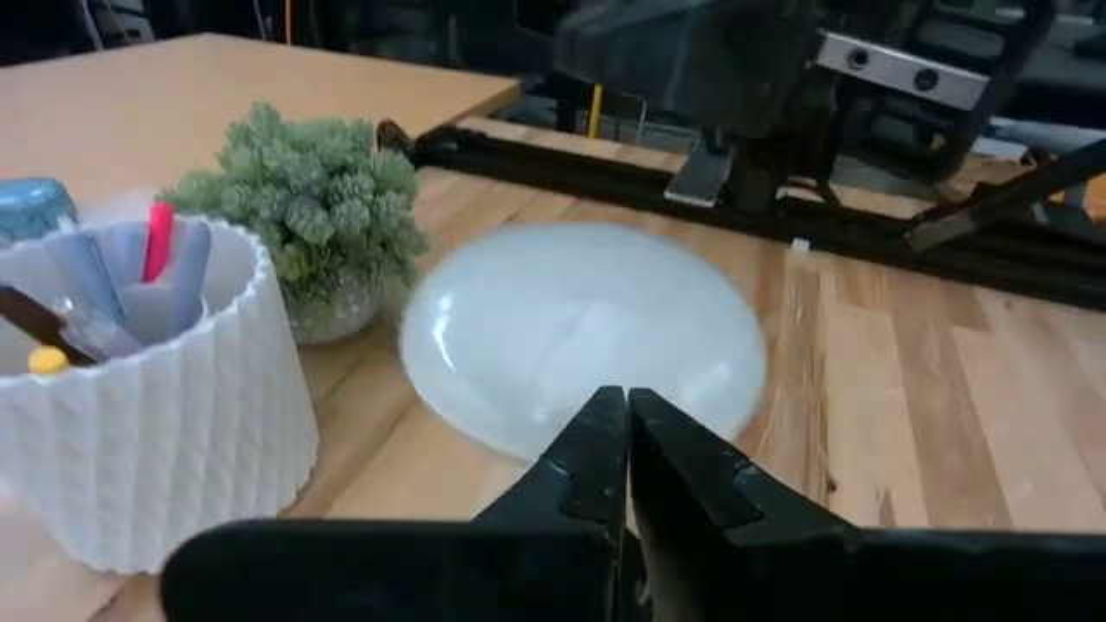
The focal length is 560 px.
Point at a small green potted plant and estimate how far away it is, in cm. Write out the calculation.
Pixel: (305, 184)
Endpoints: (232, 124), (385, 285)
Apparent size = √((385 - 232)² + (285 - 124)²) = 222 px
Actual size ≈ 12.5 cm
Distance = focal length × actual size / apparent size = 560 × 12.5 / 222 = 31.5 cm
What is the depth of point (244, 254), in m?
0.253
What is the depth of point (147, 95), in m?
0.789
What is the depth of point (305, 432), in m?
0.278
